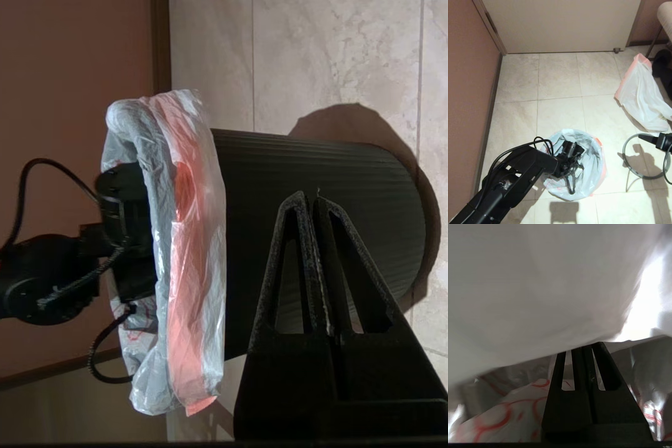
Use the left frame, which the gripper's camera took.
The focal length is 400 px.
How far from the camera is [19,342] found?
837mm

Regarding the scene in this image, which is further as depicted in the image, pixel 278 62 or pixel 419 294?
pixel 278 62

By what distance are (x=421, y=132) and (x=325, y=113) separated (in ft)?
0.483

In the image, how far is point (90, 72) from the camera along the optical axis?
83.5cm

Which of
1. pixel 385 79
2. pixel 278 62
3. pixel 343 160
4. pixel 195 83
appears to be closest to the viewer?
pixel 343 160

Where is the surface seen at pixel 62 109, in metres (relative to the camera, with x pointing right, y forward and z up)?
(-0.302, 0.815, 0.218)

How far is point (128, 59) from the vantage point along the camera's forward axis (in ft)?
2.848

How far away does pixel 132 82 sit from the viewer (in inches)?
34.45

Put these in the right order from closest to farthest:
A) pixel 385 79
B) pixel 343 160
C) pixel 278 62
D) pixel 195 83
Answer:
1. pixel 343 160
2. pixel 385 79
3. pixel 278 62
4. pixel 195 83

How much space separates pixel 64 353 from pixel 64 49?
0.599m

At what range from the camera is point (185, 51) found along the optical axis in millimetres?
847

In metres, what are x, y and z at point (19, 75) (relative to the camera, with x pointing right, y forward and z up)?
(-0.358, 0.774, 0.266)

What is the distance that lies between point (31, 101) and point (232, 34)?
38.8 cm

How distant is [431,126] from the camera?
0.394 meters

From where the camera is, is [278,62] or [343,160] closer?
[343,160]

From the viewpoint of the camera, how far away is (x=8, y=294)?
1.182 feet

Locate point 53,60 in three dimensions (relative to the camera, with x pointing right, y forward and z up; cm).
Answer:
(-31.1, 79.9, 30.5)

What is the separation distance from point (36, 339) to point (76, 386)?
6.37 inches

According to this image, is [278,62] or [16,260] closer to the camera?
[16,260]

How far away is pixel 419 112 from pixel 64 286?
0.390 m

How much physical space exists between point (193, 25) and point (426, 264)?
650 millimetres

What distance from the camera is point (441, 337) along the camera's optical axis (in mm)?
403

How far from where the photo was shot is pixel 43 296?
1.219ft
